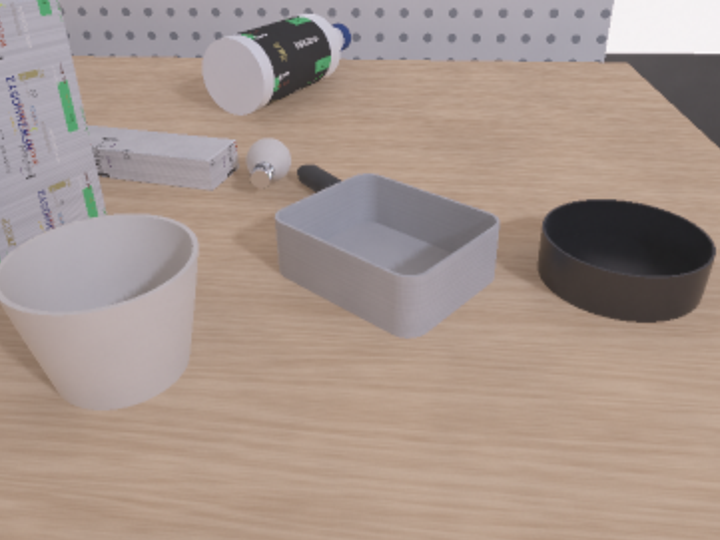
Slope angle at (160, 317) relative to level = 79 deg
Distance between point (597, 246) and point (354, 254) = 15 cm
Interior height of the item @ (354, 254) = 3 cm
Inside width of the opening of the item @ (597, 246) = 8 cm
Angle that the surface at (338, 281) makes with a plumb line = 0 deg
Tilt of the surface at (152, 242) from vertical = 11 deg
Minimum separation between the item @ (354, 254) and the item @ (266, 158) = 7 cm
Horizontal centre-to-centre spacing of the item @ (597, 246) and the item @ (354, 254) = 12 cm
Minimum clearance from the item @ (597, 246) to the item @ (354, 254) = 2 cm
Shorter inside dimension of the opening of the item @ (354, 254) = 7 cm
